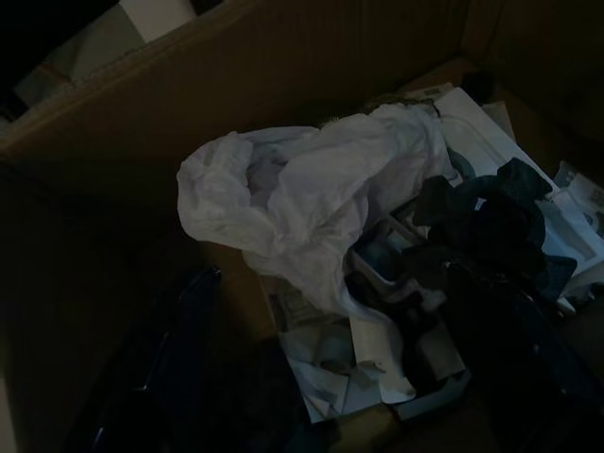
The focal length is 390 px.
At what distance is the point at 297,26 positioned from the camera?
31.8 centimetres

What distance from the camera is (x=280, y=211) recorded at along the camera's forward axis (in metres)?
0.258

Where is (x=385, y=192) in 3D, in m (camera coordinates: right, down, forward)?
(0.061, -0.024, 0.297)

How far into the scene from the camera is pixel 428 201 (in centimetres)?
26.8

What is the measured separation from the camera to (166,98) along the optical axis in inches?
11.95

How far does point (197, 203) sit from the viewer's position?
27.0 cm

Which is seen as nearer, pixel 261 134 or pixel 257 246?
pixel 257 246

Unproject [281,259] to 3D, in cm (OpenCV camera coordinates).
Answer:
(-1.8, 2.6, 28.7)

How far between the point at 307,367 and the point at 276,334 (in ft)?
0.164

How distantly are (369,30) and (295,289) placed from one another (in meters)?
0.248

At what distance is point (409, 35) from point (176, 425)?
41.2 cm

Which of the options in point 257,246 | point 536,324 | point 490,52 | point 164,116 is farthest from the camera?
point 490,52

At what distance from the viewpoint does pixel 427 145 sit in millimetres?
288

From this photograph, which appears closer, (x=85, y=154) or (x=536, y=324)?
(x=536, y=324)

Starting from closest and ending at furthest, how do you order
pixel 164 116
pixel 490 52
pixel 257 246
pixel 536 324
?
1. pixel 536 324
2. pixel 257 246
3. pixel 164 116
4. pixel 490 52

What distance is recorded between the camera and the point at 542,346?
0.226 feet

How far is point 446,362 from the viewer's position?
0.957 feet

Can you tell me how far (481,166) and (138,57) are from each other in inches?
11.03

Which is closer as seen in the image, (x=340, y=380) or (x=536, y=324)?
(x=536, y=324)

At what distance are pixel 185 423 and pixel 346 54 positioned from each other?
358 mm

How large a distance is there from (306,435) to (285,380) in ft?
0.134

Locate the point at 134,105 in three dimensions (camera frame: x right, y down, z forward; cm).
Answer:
(-13.0, -9.0, 29.3)

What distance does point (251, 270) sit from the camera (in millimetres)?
379
